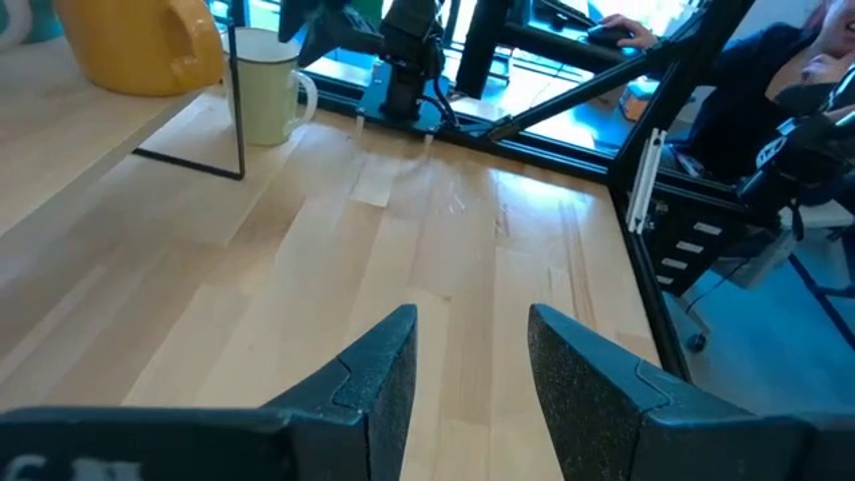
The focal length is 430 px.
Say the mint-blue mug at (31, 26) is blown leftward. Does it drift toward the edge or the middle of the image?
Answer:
the edge
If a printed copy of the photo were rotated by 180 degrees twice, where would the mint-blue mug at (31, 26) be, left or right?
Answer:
left
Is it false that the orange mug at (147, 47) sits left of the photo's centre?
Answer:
no
